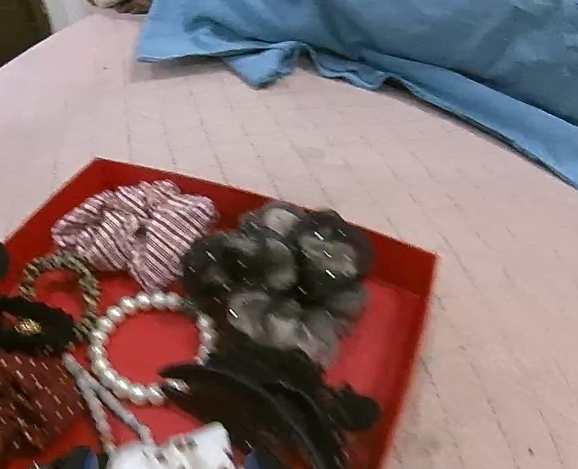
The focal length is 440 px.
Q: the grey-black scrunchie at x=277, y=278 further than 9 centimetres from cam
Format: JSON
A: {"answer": true}
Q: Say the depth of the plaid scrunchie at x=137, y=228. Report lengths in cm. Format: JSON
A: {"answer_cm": 23.7}
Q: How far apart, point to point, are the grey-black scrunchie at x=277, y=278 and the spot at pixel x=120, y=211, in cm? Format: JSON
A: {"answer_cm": 10.9}
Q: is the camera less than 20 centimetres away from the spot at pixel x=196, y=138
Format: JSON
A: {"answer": false}
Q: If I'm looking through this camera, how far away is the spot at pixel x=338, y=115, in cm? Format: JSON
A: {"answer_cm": 41.9}
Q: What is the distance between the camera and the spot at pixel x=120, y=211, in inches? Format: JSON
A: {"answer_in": 9.8}
